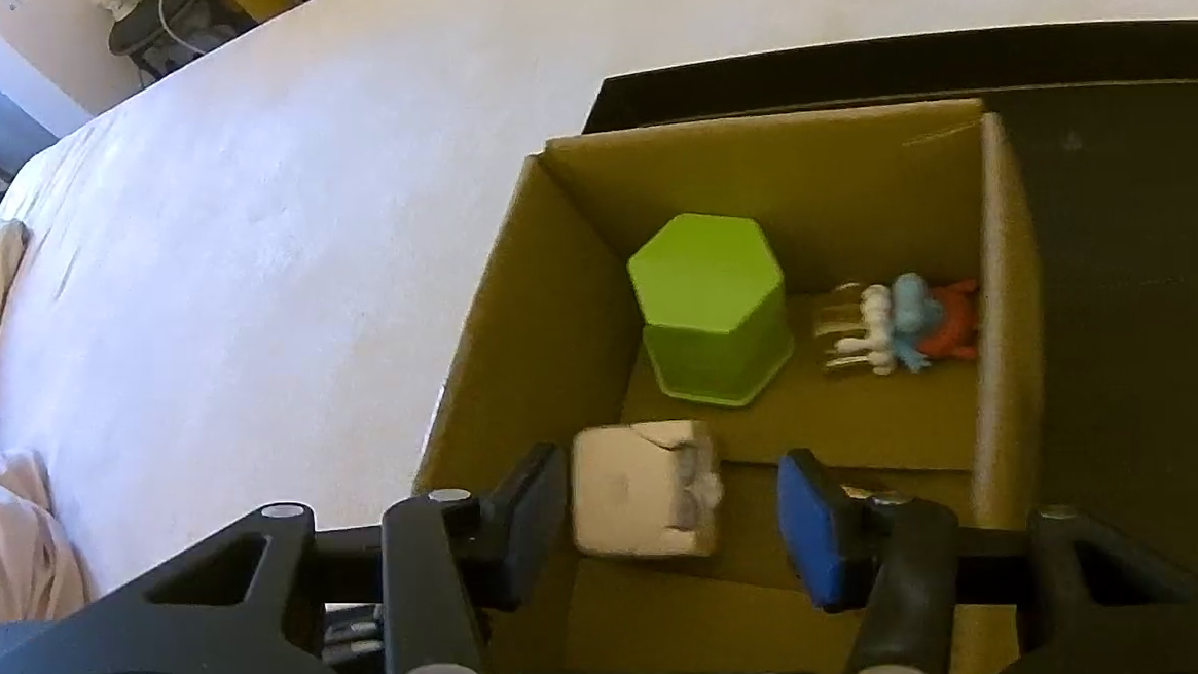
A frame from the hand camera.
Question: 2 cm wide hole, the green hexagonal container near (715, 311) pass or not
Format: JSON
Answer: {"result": false}

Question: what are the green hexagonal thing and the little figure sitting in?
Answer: they're sitting inside an open cardboard box.

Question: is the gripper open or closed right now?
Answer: it's open

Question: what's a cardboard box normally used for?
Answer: it's normally used for storing, packing or shipping things.

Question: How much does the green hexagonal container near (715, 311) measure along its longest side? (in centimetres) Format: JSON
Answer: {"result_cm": 7.1}

